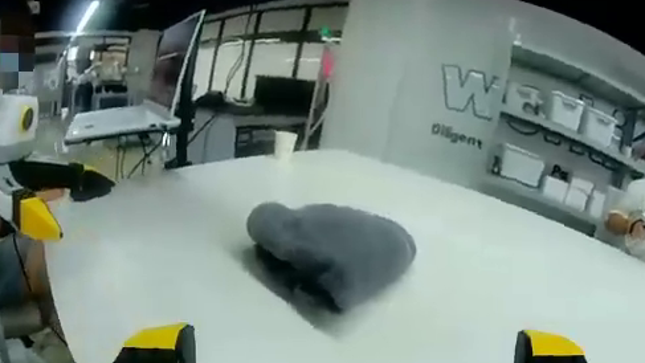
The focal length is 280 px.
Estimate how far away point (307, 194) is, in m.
0.629
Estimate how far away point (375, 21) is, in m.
2.413
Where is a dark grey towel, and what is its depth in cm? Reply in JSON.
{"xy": [338, 255], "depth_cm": 28.3}
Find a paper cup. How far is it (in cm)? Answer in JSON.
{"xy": [285, 139], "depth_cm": 86.1}
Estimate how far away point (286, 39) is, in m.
3.422
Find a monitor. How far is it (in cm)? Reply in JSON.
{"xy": [179, 40], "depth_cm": 48.1}
